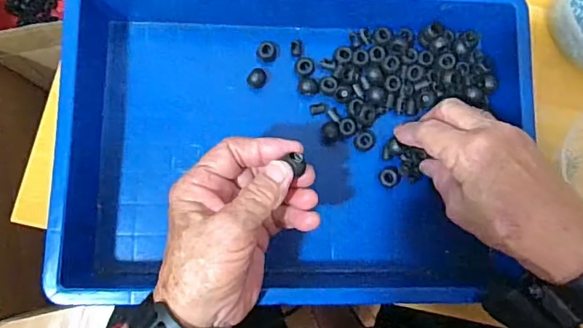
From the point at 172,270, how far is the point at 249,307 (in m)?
0.062

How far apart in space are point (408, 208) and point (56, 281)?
28.0 cm

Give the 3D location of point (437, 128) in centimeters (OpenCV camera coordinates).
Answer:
(10.6, -2.6, 34.5)

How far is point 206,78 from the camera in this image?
16.83 inches

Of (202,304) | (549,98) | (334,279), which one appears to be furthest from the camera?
(549,98)

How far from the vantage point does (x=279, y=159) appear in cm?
32.1

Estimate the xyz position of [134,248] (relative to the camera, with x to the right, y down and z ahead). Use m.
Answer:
(-0.133, 0.071, 0.410)

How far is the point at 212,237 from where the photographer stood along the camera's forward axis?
0.935ft

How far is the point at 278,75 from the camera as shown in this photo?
0.429 meters

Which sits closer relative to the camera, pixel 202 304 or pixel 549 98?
pixel 202 304

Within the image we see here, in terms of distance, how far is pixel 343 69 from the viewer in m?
0.421

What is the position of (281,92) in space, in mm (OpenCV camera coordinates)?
(-9, -64, 431)

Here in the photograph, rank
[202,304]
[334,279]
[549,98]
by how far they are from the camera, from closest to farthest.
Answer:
[202,304] < [334,279] < [549,98]

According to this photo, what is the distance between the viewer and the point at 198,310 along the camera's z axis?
0.944 ft

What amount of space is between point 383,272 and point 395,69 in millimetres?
177

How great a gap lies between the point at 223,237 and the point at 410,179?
0.649 feet

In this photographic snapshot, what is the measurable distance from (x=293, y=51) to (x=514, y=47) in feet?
0.602

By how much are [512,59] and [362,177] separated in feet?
0.518

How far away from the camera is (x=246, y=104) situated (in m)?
0.432

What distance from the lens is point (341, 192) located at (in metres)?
0.419

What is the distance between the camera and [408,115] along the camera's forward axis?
16.71 inches

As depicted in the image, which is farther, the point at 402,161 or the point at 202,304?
the point at 402,161
